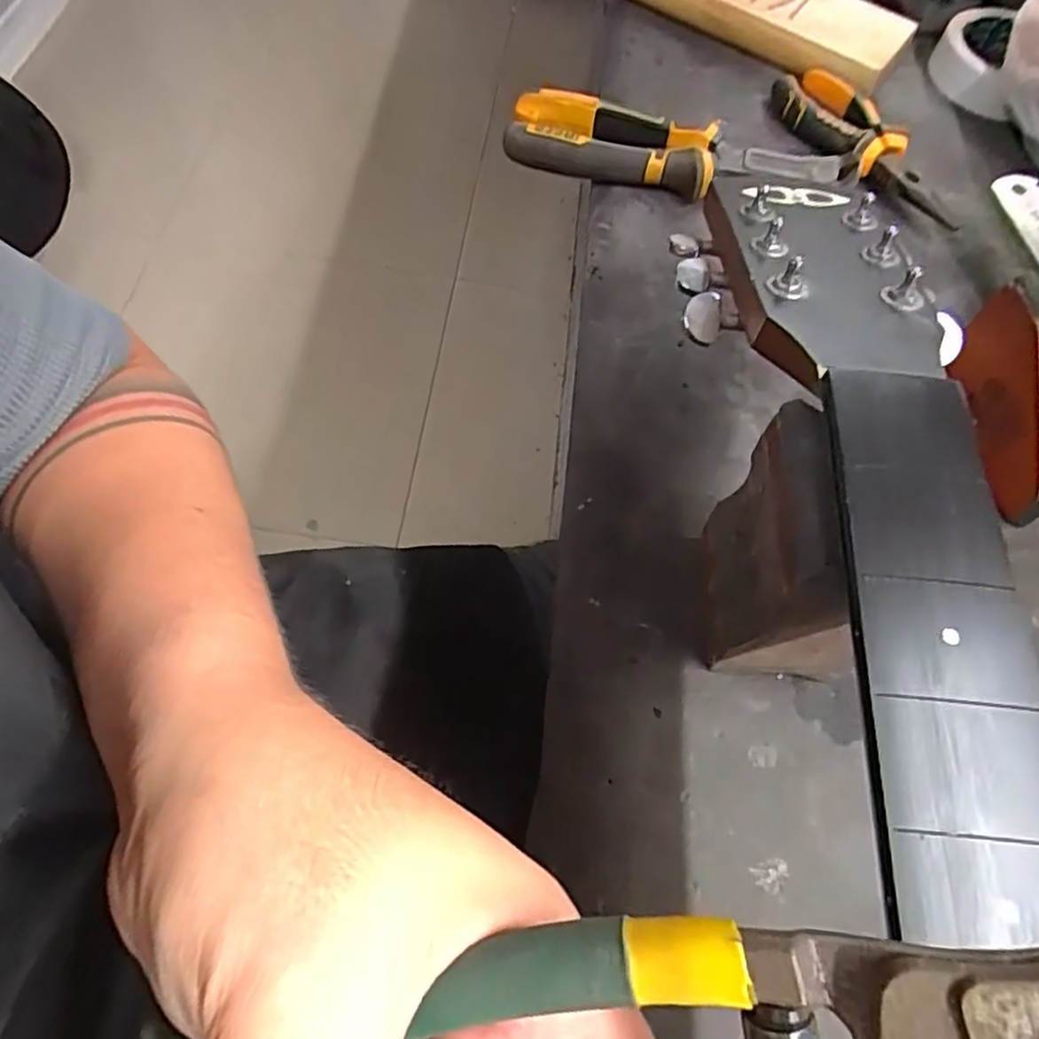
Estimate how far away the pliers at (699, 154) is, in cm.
41.6
